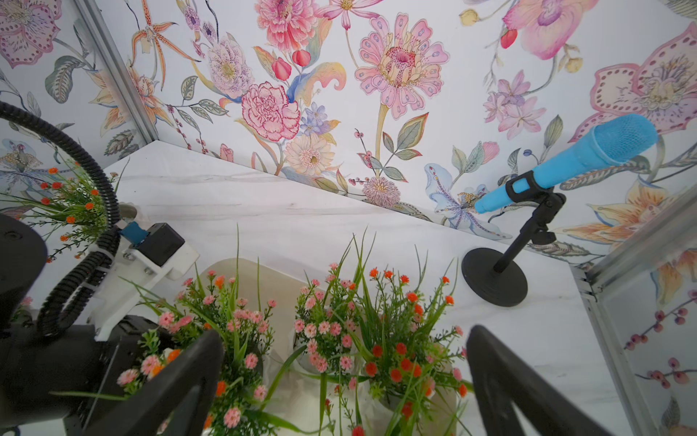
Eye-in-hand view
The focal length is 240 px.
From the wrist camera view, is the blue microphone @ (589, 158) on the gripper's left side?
no
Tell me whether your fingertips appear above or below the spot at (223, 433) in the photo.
above
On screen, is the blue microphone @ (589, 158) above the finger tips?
yes
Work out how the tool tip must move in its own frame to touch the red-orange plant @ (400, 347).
right: 5.3 centimeters; down: 11.6 centimeters; forward: 8.3 centimeters
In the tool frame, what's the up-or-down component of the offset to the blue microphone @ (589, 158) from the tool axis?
up: 0.9 centimeters
